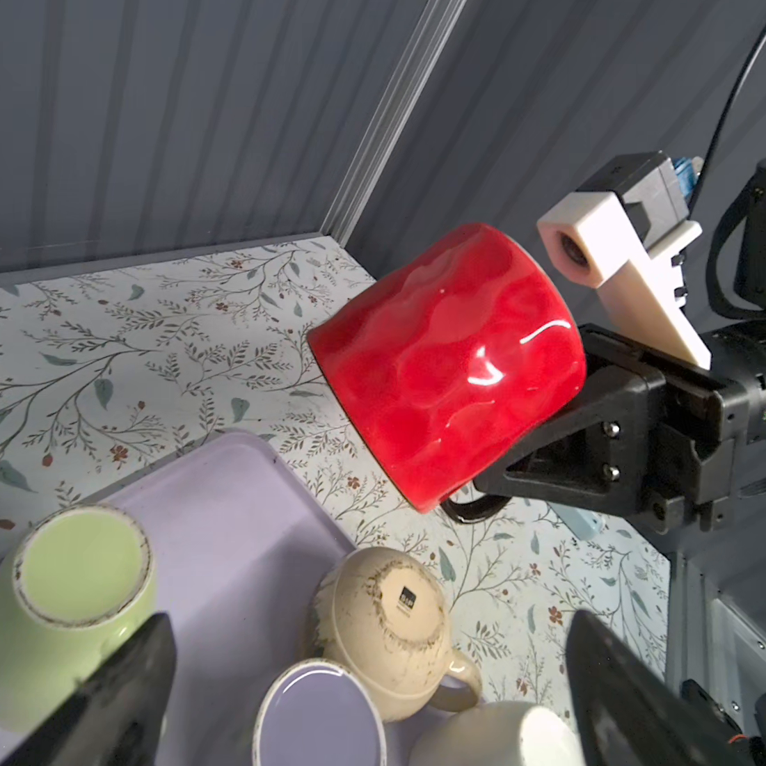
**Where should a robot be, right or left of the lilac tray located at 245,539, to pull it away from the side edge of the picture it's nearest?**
right

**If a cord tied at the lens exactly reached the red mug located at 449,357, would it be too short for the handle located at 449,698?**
yes

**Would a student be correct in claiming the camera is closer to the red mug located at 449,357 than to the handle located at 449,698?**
yes

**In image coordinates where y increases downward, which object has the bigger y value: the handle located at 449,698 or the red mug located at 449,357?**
the handle

